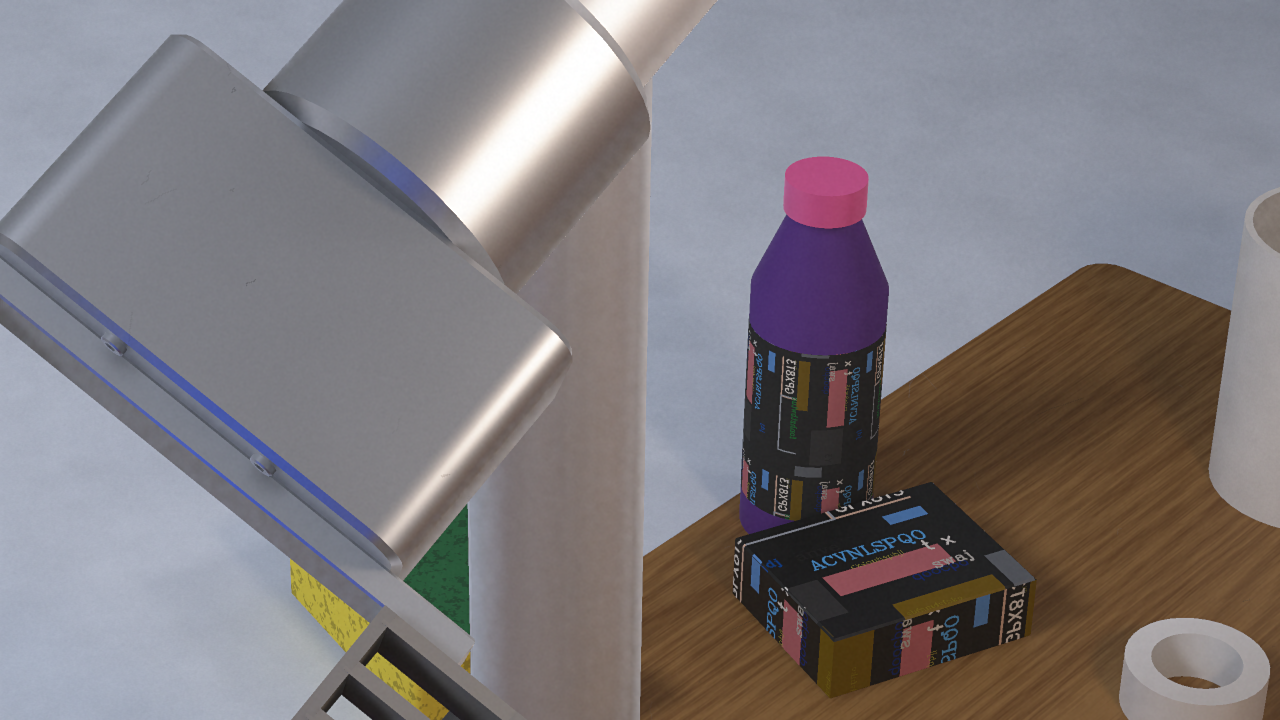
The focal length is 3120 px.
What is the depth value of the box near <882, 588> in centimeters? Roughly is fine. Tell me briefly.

Roughly 111 cm from the viewpoint.

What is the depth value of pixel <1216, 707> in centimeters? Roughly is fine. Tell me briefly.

Roughly 107 cm from the viewpoint.

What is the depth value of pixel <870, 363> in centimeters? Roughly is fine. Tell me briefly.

Roughly 114 cm from the viewpoint.

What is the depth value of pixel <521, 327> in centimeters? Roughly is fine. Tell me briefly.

Roughly 56 cm from the viewpoint.

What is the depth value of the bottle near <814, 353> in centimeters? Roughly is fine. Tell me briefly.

Roughly 113 cm from the viewpoint.

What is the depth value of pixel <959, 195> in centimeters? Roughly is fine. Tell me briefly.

Roughly 142 cm from the viewpoint.

